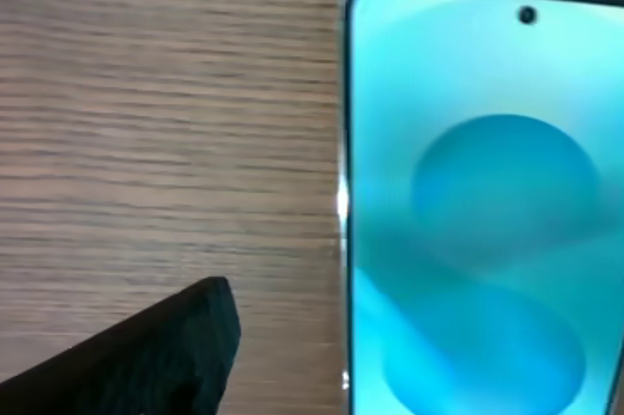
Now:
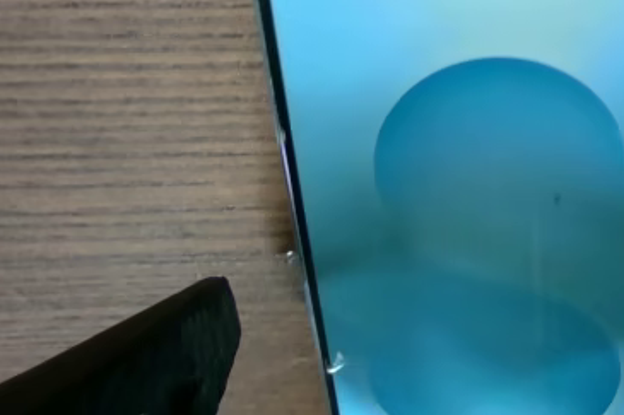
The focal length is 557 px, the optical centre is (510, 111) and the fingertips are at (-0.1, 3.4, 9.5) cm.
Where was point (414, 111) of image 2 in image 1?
[444, 150]
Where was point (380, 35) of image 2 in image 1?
[427, 94]
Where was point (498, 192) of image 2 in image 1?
[501, 214]
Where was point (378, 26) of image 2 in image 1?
[427, 88]
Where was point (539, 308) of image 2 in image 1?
[525, 309]
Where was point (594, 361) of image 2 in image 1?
[565, 357]
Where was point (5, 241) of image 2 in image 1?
[107, 226]
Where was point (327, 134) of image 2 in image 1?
[379, 165]
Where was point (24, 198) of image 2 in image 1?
[129, 193]
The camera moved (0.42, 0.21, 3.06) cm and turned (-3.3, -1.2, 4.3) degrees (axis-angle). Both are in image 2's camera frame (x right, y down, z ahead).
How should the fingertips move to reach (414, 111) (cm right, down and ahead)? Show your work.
Same point in image 1: (444, 150)
Lens distortion: small
Corrected for the turn = (444, 150) rotated by (3.3, 1.2, -4.3) degrees = (458, 122)
Parallax in x = 458 - 414 = 44 px
Pixels from centre = 458 - 510 = -52 px
Depth = (focal length × move right - pixels from centre × move ahead) / parallax = (557 × 0.42 - (-52) × 3.06) / 44 = (233.94 - (-159.12)) / 44 = 393.06 / 44 = 8.9 cm
Right of the camera = (x - centre x) × depth / focal length = (414 - 510) × 8.9 / 557 = -1.5 cm
Down from the camera = (y - centre y) × depth / focal length = (111 - 111) × 8.9 / 557 = 0.0 cm
Offset = (right, down, depth) - fingertips = (-1.5, 0.0, 8.9) - (-0.1, 3.4, 9.5) = (-1.4, -3.4, -0.6) cm
Between the fingers? no
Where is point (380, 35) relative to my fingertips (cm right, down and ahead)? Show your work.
Same point in image 1: (427, 94)
Lens distortion: small
Corrected for the turn = (427, 94) rotated by (3.3, 1.2, -4.3) degrees = (436, 68)
Parallax in x = 436 - 380 = 56 px
Pixels from centre = 436 - 510 = -74 px
Depth = (focal length × move right - pixels from centre × move ahead) / parallax = (557 × 0.42 - (-74) × 3.06) / 56 = (233.94 - (-226.44)) / 56 = 460.38 / 56 = 8.2 cm
Right of the camera = (x - centre x) × depth / focal length = (380 - 510) × 8.2 / 557 = -1.9 cm
Down from the camera = (y - centre y) × depth / focal length = (35 - 111) × 8.2 / 557 = -1.1 cm
Offset = (right, down, depth) - fingertips = (-1.9, -1.1, 8.2) - (-0.1, 3.4, 9.5) = (-1.8, -4.5, -1.3) cm
Between the fingers? no
